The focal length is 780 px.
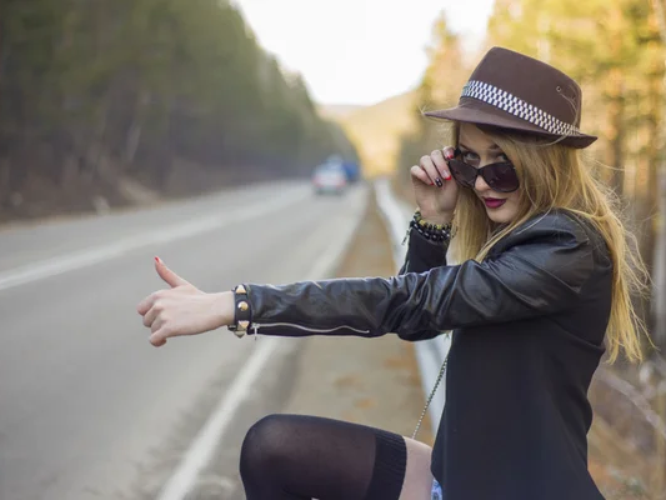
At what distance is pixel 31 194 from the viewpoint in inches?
956

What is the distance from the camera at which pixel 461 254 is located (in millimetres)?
2422

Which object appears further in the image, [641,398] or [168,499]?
[641,398]

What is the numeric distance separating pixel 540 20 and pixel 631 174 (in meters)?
5.09

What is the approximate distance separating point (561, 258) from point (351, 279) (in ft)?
1.61

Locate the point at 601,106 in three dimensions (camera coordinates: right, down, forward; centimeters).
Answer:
(561, -299, 1619)

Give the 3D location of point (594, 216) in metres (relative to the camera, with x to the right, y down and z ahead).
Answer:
(0.64, -0.08, 1.91)

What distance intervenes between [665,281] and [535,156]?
1247cm

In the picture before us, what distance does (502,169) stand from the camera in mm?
2050

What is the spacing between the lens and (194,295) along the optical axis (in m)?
1.79

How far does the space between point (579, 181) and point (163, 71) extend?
130 feet

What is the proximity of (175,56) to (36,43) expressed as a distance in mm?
23459

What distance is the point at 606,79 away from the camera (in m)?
15.3

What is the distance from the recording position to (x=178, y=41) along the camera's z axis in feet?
152

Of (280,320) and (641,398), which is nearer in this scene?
(280,320)

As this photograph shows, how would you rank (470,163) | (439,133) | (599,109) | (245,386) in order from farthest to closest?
1. (599,109)
2. (245,386)
3. (439,133)
4. (470,163)

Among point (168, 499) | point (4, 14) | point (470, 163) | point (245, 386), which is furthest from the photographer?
point (4, 14)

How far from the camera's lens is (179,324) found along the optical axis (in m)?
1.74

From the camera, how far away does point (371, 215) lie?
90.9ft

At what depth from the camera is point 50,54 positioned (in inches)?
1000

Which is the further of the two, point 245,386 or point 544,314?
point 245,386

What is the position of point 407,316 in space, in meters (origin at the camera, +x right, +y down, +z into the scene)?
(0.18, 0.16, 1.82)

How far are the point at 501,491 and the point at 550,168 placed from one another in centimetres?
82
